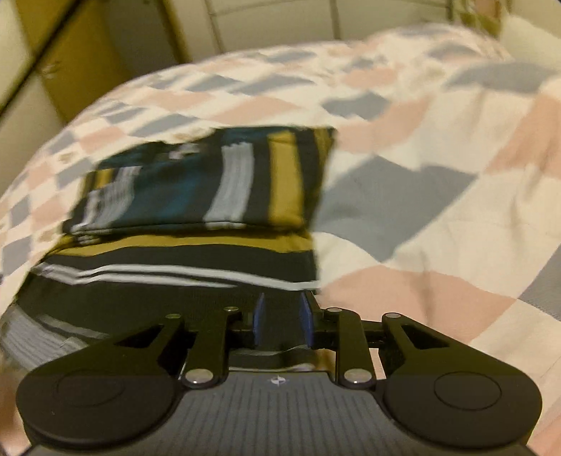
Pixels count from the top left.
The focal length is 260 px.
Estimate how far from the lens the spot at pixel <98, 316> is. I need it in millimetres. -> about 237 mm
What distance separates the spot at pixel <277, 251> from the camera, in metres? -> about 0.257 m
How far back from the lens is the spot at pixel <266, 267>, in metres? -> about 0.248 m
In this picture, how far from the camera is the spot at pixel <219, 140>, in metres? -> about 0.428 m
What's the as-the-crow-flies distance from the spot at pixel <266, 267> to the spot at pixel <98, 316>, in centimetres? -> about 20.0 cm
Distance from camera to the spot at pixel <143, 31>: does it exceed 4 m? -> no
